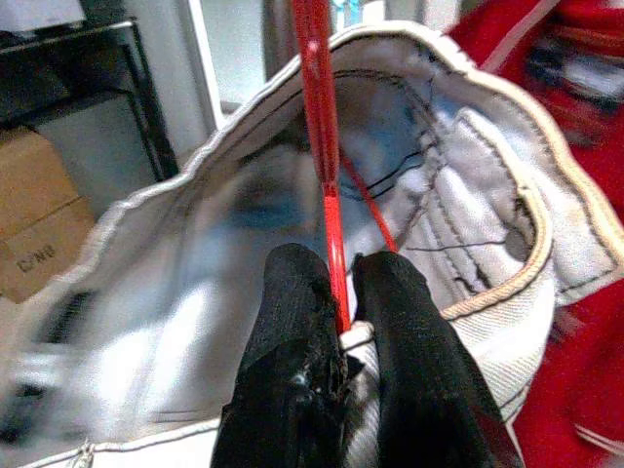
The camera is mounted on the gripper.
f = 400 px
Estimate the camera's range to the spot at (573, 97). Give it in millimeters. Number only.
293
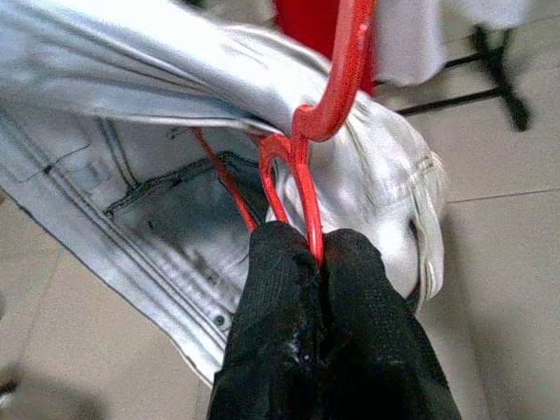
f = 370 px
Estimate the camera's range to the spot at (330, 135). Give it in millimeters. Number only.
73
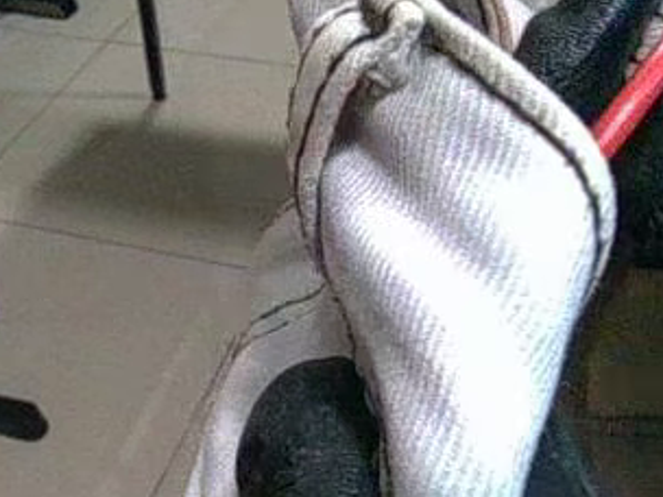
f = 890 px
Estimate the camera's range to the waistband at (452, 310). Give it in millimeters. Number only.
63
